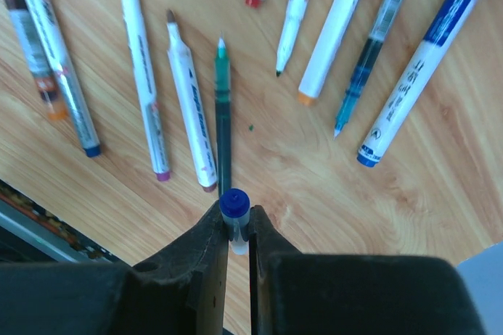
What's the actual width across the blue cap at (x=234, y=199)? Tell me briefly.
Something like 0.4 in.
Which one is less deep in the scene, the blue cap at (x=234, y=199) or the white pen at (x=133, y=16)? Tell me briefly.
The blue cap.
